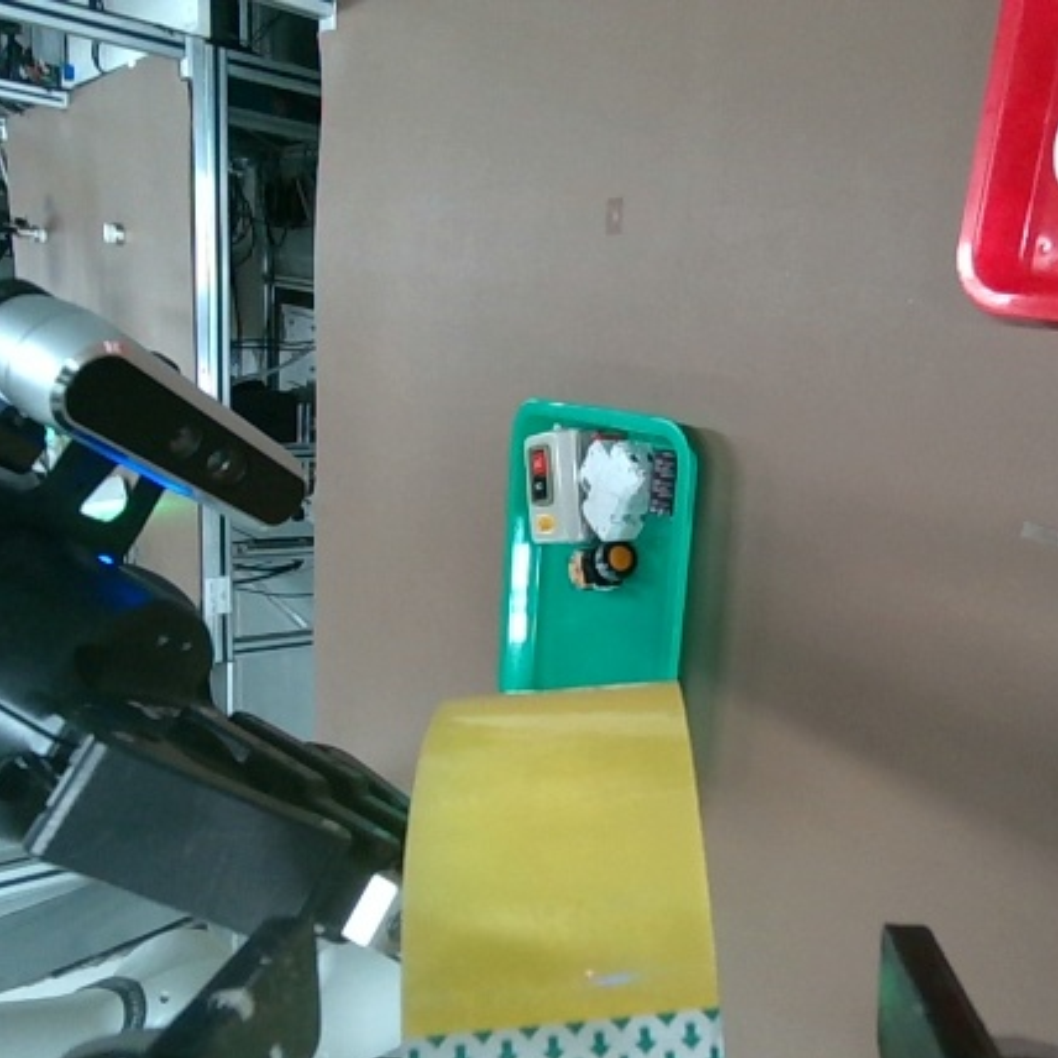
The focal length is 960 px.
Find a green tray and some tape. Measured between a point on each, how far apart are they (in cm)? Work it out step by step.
Green tray: pixel (572, 636), depth ~ 91.7 cm
Tape: pixel (564, 1056), depth ~ 15.1 cm
Difference across the image ~ 8.7 cm
Depth difference = 91.7 - 15.1 = 76.6 cm
Total distance = sqrt(difference across the image**2 + depth difference**2) = sqrt(8.7**2 + 76.6**2) = 77.1 cm
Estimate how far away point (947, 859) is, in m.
0.63
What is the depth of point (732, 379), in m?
0.74
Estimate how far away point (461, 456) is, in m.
1.08
